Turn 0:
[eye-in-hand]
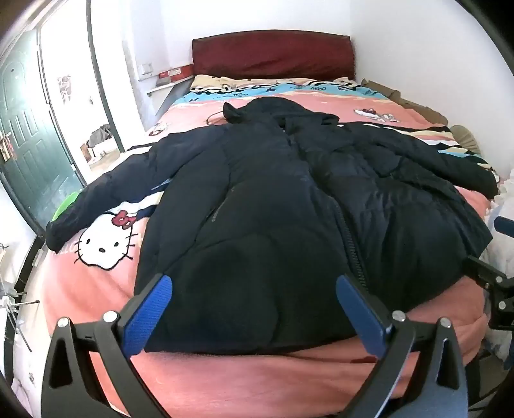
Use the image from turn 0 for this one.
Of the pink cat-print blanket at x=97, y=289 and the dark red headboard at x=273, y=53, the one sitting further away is the dark red headboard.
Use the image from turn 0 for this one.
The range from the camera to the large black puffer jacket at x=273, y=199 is 23.6 centimeters.
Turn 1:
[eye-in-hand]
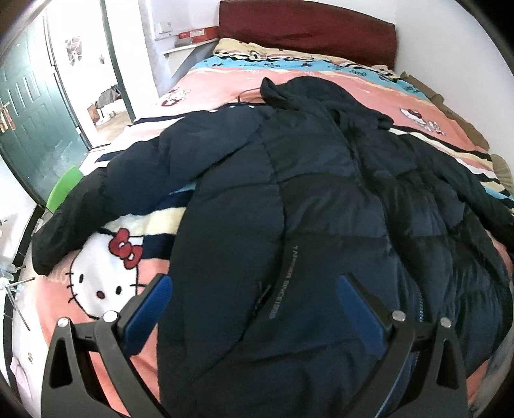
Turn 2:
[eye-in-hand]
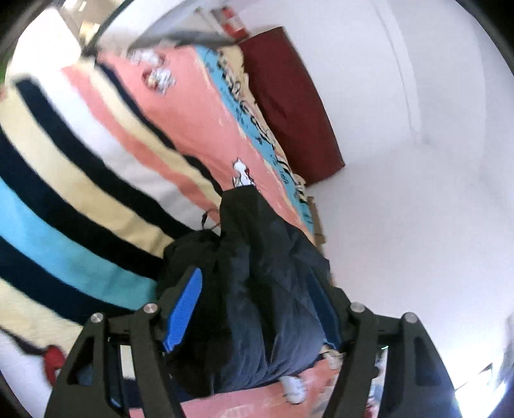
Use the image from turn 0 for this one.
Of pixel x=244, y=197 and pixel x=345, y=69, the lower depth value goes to pixel x=244, y=197.
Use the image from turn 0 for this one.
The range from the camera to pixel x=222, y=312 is 16.8 centimeters.
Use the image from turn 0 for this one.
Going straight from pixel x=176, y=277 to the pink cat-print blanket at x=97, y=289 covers 16.7 centimeters.
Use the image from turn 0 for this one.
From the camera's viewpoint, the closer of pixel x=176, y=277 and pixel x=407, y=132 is pixel x=176, y=277.
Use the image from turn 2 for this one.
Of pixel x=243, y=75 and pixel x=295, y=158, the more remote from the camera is pixel x=295, y=158.
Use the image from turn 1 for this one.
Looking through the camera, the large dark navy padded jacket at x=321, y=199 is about 22.0 centimeters away.
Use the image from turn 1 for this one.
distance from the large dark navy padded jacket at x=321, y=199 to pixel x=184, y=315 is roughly 19.0 centimeters
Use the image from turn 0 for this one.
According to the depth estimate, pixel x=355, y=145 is 41.0 centimeters from the camera.
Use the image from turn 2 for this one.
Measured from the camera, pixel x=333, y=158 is 174.4 centimeters away.
